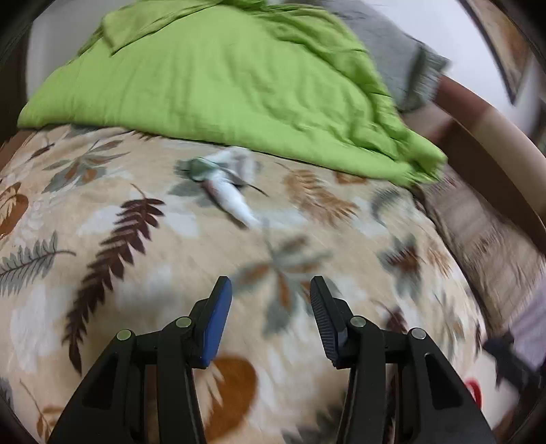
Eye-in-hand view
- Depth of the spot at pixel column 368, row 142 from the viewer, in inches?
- about 19.9 inches
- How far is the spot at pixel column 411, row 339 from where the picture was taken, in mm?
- about 61 millimeters
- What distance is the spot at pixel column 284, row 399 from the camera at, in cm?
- about 14.8 centimeters
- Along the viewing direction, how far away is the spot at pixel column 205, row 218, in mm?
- about 260 millimeters
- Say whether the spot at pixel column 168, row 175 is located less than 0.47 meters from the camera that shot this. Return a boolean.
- true
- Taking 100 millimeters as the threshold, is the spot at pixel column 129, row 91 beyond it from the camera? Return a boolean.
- true
